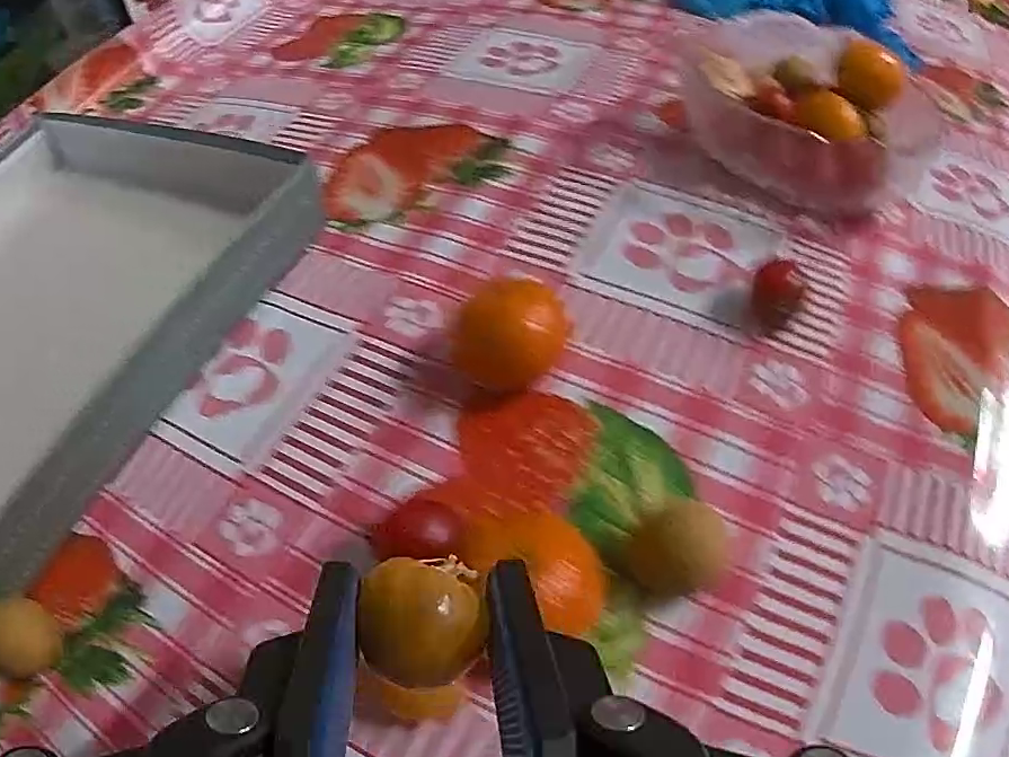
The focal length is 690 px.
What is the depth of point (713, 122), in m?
0.249
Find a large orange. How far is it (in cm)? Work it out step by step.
Pixel: (564, 568)
Edges: (487, 519), (600, 608)
Apparent size = √((600 − 487)² + (608 − 519)²) = 144 px
Real size ≈ 3.5 cm
Distance = focal length × real size / apparent size = 690 × 3.5 / 144 = 16.8 cm
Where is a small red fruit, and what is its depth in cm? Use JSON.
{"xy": [777, 293], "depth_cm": 21.1}
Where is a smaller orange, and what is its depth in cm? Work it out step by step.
Pixel: (507, 334)
Edges: (466, 376), (553, 290)
Apparent size = √((553 − 466)² + (376 − 290)²) = 122 px
Real size ≈ 3.7 cm
Distance = focal length × real size / apparent size = 690 × 3.7 / 122 = 20.9 cm
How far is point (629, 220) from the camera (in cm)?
26.5
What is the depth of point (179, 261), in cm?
28.6
